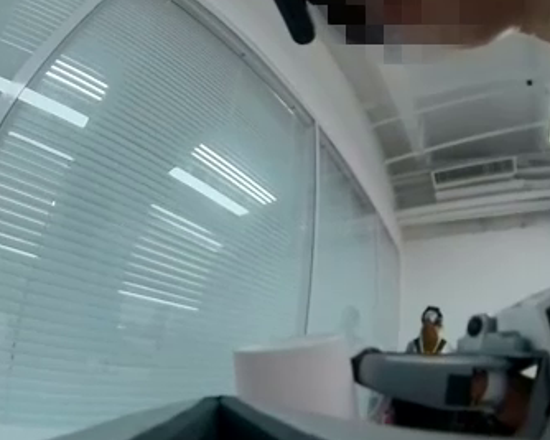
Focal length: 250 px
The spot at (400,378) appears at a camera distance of one hundred thirty-eight millimetres.
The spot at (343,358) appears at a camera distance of one hundred forty-eight millimetres.
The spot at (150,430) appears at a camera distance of fifty-three millimetres.
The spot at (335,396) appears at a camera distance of one hundred thirty-six millimetres.
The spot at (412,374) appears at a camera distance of one hundred thirty-five millimetres.
